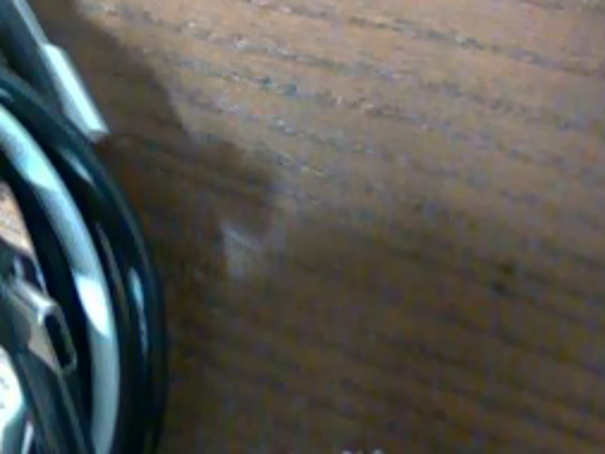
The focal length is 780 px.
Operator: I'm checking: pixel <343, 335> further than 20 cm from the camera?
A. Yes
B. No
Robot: B. No
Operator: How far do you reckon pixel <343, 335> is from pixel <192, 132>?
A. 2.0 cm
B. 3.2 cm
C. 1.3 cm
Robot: B. 3.2 cm
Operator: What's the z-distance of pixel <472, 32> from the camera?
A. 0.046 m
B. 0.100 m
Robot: B. 0.100 m
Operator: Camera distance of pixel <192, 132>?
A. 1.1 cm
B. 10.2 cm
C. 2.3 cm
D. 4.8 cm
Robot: B. 10.2 cm
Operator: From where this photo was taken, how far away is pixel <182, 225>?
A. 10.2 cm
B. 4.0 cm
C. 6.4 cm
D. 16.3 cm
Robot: A. 10.2 cm
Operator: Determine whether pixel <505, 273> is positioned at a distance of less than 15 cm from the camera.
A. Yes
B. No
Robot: A. Yes
